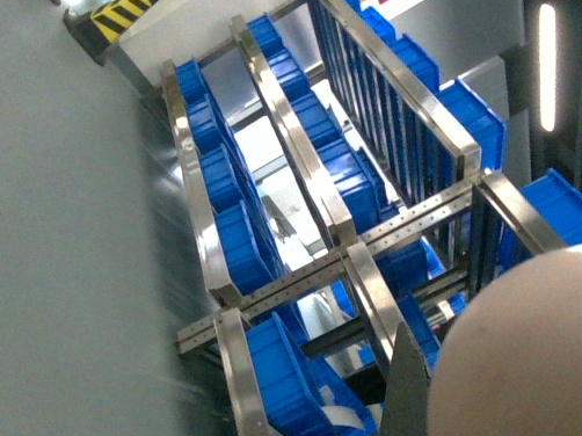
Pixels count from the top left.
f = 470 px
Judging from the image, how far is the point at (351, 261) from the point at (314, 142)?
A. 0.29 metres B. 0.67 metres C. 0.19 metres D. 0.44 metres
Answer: B
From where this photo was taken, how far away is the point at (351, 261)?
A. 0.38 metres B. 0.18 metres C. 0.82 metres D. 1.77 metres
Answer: D
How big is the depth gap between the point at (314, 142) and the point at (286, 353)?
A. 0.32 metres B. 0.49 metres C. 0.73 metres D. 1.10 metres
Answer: B
